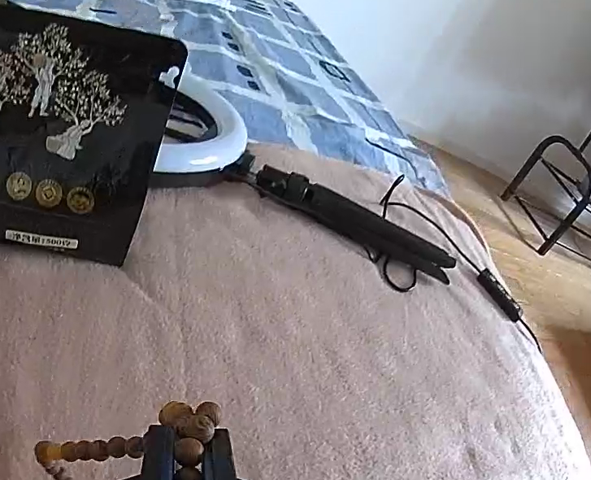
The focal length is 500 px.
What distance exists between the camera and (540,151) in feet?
5.977

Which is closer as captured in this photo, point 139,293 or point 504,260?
point 139,293

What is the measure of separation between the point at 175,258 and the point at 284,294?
8.5cm

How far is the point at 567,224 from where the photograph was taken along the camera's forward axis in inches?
65.66

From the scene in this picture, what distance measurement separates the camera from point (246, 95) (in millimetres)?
666

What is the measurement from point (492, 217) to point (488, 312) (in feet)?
4.420

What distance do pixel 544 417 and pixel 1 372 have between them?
1.495 feet

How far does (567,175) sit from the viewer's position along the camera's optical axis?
1.961m

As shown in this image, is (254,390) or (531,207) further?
(531,207)

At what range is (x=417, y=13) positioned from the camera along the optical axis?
158.9 cm

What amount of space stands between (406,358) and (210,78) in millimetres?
462

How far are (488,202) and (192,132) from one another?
5.273 feet

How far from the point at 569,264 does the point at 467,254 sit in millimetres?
1603

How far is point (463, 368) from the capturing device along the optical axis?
1.347 ft

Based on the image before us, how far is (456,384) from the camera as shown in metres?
0.390

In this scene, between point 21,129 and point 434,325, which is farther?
point 434,325

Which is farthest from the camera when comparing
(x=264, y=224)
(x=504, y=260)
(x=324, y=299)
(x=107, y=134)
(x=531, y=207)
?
(x=531, y=207)

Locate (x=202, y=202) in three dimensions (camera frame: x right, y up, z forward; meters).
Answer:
(-0.075, 0.031, 0.408)

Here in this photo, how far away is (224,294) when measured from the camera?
1.115 ft

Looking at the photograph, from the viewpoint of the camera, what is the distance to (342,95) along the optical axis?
0.873 m

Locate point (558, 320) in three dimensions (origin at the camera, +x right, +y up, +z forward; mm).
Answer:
(852, -215, 1428)

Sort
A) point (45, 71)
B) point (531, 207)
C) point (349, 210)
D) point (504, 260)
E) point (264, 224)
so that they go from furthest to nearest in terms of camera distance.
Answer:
point (531, 207) > point (504, 260) > point (349, 210) > point (264, 224) > point (45, 71)

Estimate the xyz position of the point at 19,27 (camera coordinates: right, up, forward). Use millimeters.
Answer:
(-140, 122, 224)
